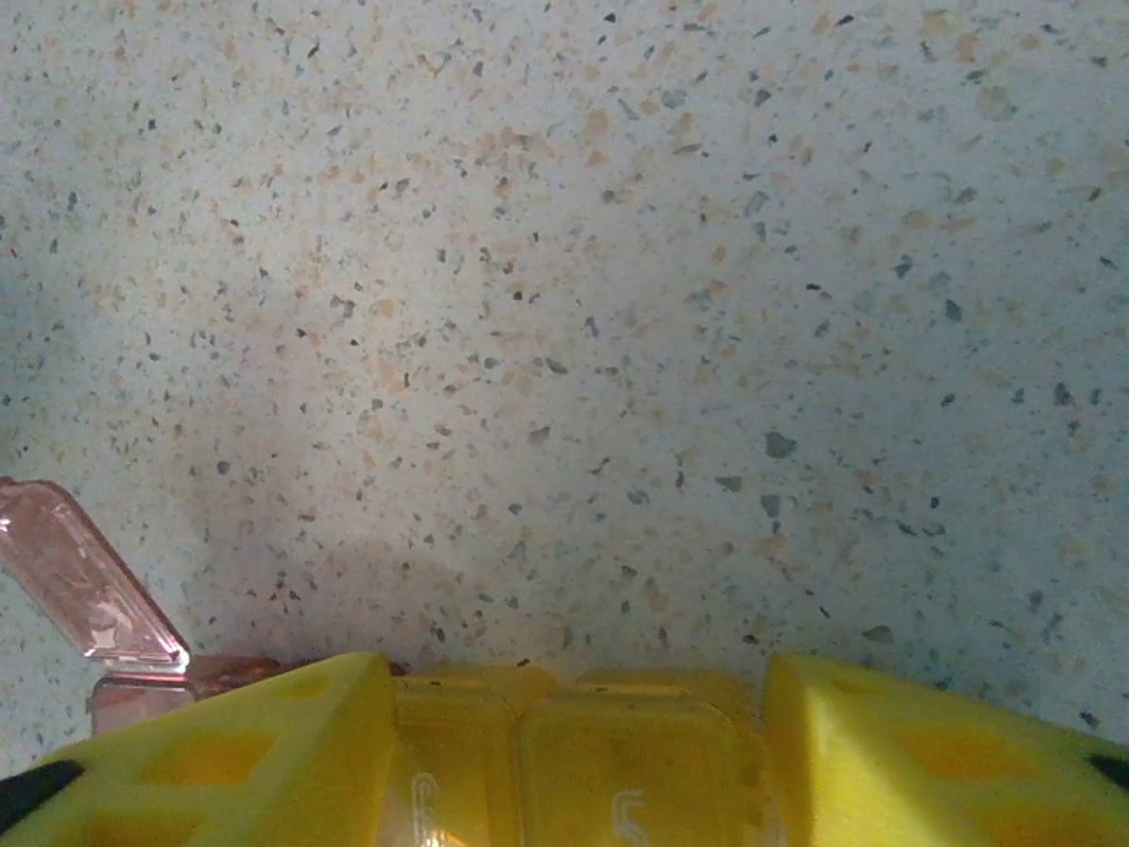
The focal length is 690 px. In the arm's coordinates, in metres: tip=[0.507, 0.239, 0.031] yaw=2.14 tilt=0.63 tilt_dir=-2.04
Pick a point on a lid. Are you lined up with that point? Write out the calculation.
Lid: at (57, 554)
Going straight down, the gripper lands at: (577, 687)
Offset right in the picture ≈ -0.075 m
Offset up in the picture ≈ 0.017 m
Picture right, in the arm's axes = (cos(yaw), sin(yaw)) = (cos(2.14), sin(2.14)) = (-0.539, 0.842)
Picture up, in the arm's axes = (-sin(yaw), cos(yaw)) = (-0.842, -0.539)
Move = offset right × picture right + offset up × picture up = -0.075 × (-0.539, 0.842) + 0.017 × (-0.842, -0.539) = (0.026, -0.072) m
Goal = tip + move = (0.507, 0.239) + (0.026, -0.072) = (0.533, 0.167) m
Distance to move = √(0.026² + (-0.072)²) = 0.077 m
Lined up (within 0.02 m)? 0.077 ≥ 0.02, so no
